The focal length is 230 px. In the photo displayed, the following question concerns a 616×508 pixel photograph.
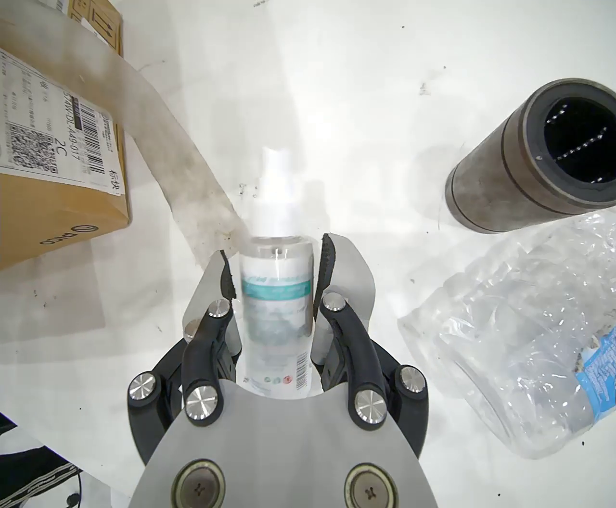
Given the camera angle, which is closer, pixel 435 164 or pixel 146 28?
pixel 435 164

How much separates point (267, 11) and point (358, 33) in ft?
0.24

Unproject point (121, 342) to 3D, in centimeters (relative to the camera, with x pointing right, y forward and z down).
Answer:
(-13.4, 17.6, 7.2)

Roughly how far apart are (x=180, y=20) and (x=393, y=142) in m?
0.21

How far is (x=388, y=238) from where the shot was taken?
0.15 metres

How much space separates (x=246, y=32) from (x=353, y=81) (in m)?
0.10

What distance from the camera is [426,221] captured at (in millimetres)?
145

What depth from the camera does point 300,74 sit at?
0.16m

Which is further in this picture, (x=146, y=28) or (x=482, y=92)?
(x=146, y=28)

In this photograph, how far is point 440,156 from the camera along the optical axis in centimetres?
14.5

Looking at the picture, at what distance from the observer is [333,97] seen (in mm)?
159

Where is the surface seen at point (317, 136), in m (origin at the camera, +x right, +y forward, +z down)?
(0.015, 0.160, -0.078)

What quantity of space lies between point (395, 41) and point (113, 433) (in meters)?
0.36

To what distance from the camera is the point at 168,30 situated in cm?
18.7

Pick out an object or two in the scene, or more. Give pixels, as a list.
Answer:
- spray (275, 309)

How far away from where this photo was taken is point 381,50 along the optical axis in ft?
0.51

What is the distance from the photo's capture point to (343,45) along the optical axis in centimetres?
15.9
